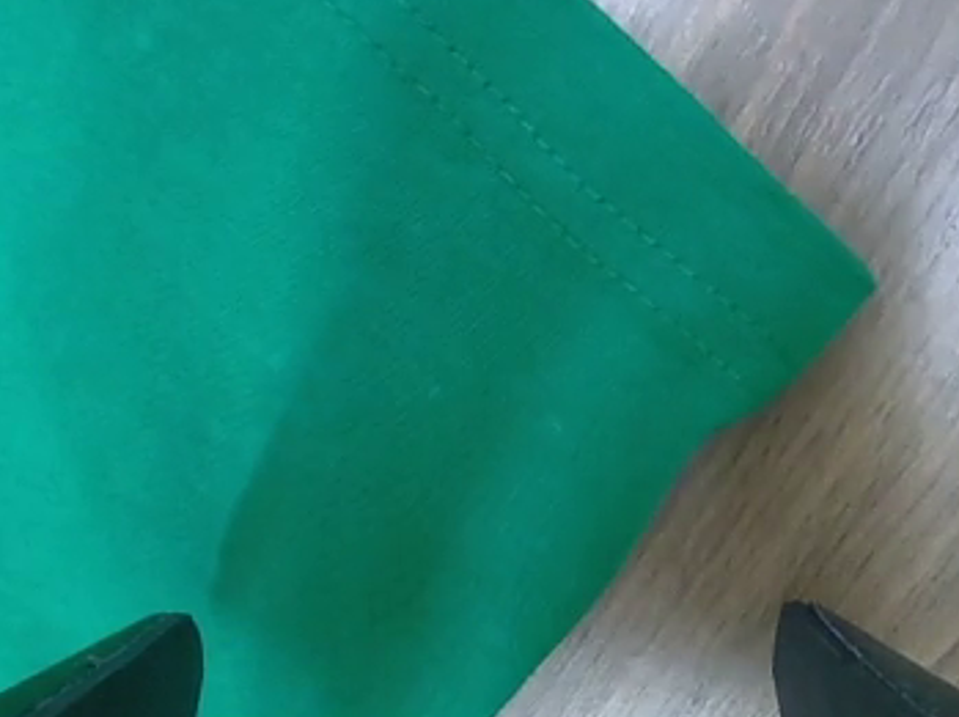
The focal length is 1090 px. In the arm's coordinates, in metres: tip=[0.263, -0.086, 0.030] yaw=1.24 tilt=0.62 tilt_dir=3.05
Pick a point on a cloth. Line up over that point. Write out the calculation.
Cloth: pixel (53, 243)
Spot straight below the gripper: (492, 620)
Offset right in the picture ≈ -0.060 m
Offset up in the picture ≈ 0.054 m
Picture right, in the arm's axes = (cos(yaw), sin(yaw)) = (cos(1.24), sin(1.24)) = (0.325, 0.946)
Picture up, in the arm's axes = (-sin(yaw), cos(yaw)) = (-0.946, 0.325)
Move = offset right × picture right + offset up × picture up = -0.060 × (0.325, 0.946) + 0.054 × (-0.946, 0.325) = (-0.071, -0.039) m
Target = tip + move = (0.263, -0.086) + (-0.071, -0.039) = (0.192, -0.125) m
Length of the move = √((-0.071)² + (-0.039)²) = 0.081 m
Lined up to begin with (within 0.02 m)? 0.081 ≥ 0.02, so no
